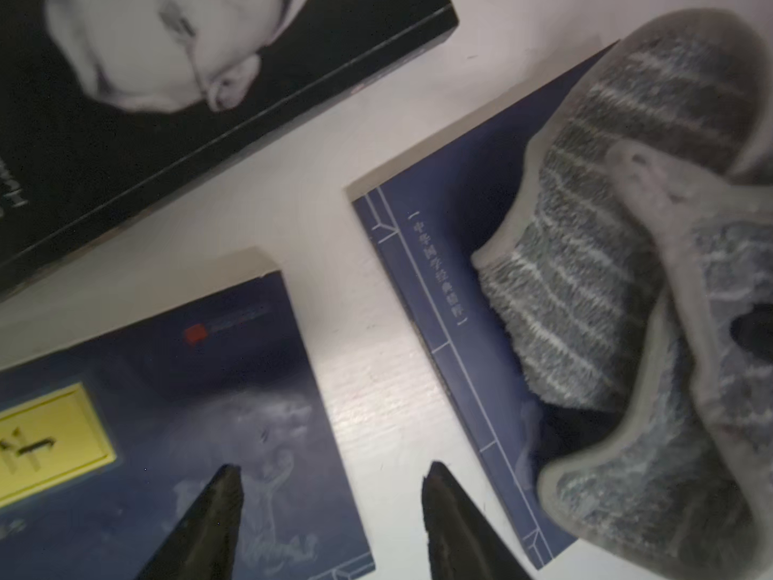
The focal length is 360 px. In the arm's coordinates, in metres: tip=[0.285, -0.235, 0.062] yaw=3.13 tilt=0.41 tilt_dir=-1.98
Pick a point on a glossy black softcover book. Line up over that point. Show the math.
Glossy black softcover book: at (39, 91)
Going straight down, the gripper lands at: (315, 401)
Gap right in the image: about -0.087 m
Gap up in the image: about 0.104 m
Image right, in the arm's axes = (cos(yaw), sin(yaw)) = (cos(3.13), sin(3.13)) = (-1.000, 0.012)
Image up, in the arm's axes = (-sin(yaw), cos(yaw)) = (-0.012, -1.000)
Move = gap right * image right + gap up * image up = -0.087 * (-1.000, 0.012) + 0.104 * (-0.012, -1.000) = (0.086, -0.105) m
New position = tip + move = (0.285, -0.235) + (0.086, -0.105) = (0.371, -0.340) m
Length of the move = sqrt(0.086^2 + (-0.105)^2) = 0.136 m
Already lined up (within 0.02 m)? 0.136 >= 0.02, so no
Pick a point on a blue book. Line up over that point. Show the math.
Blue book: at (14, 488)
Going straight down, the gripper lands at: (315, 401)
Gap right in the image: about -0.106 m
Gap up in the image: about -0.020 m
Image right, in the arm's axes = (cos(yaw), sin(yaw)) = (cos(3.13), sin(3.13)) = (-1.000, 0.012)
Image up, in the arm's axes = (-sin(yaw), cos(yaw)) = (-0.012, -1.000)
Move = gap right * image right + gap up * image up = -0.106 * (-1.000, 0.012) + (-0.020) * (-0.012, -1.000) = (0.106, 0.019) m
New position = tip + move = (0.285, -0.235) + (0.106, 0.019) = (0.391, -0.216) m
Length of the move = sqrt(0.106^2 + 0.019^2) = 0.108 m
Already lined up (within 0.02 m)? 0.108 >= 0.02, so no
